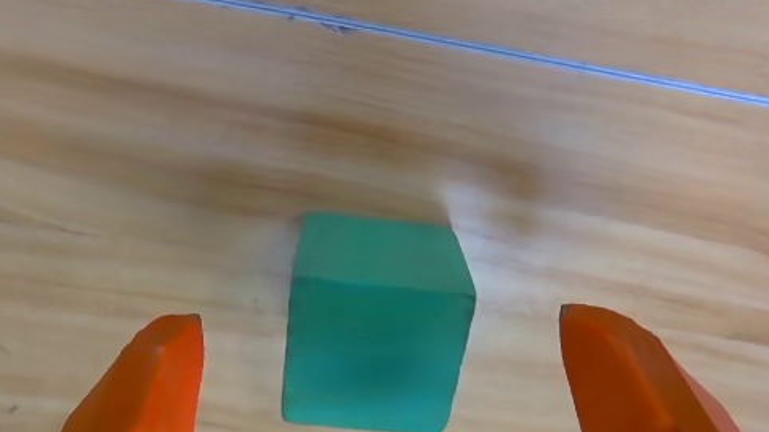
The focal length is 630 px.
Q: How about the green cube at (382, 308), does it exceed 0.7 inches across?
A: yes
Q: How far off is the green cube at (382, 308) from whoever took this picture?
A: 13.8 centimetres or so.
